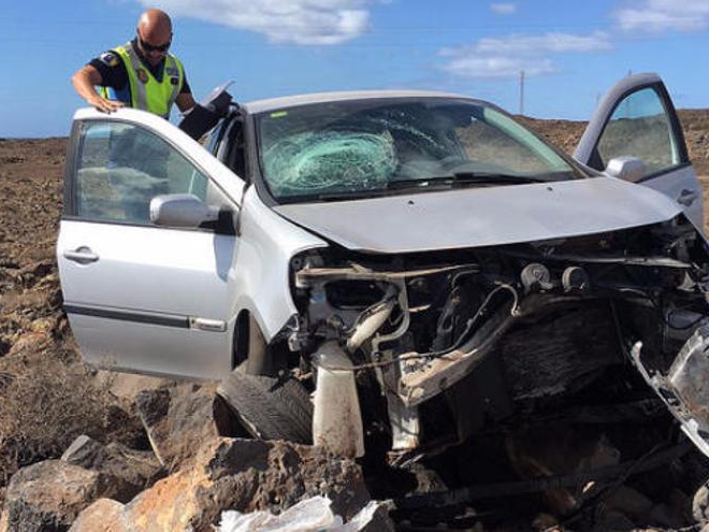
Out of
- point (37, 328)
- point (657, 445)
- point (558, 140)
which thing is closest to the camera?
point (657, 445)

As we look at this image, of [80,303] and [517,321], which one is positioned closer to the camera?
[517,321]

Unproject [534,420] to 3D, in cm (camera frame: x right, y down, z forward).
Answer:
(78, 67, 390)

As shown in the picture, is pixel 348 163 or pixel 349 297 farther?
pixel 348 163

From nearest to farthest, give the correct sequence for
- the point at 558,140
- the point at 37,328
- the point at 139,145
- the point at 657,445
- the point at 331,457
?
1. the point at 331,457
2. the point at 657,445
3. the point at 139,145
4. the point at 37,328
5. the point at 558,140

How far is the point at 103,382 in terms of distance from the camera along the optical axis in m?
5.03

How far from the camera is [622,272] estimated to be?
3607mm

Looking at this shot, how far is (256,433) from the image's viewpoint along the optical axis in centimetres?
373

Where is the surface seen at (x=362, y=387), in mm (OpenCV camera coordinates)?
(33, 492, 3669)

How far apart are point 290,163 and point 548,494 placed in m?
1.95

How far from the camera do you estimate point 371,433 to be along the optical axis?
3.86 metres

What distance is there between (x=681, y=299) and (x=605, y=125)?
5.88ft

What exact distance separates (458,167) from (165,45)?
2273mm

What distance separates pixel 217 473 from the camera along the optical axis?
3076mm

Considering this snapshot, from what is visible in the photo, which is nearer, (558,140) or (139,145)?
(139,145)

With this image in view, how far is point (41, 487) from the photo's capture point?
377cm

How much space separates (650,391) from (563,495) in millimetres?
627

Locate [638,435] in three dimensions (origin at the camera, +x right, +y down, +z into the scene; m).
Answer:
(1.33, 0.79, 4.16)

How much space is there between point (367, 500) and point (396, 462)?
446 millimetres

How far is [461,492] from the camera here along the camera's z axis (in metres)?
3.70

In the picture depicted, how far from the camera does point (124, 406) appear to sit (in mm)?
5187

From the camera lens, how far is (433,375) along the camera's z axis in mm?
3222

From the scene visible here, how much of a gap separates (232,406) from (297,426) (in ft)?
0.98
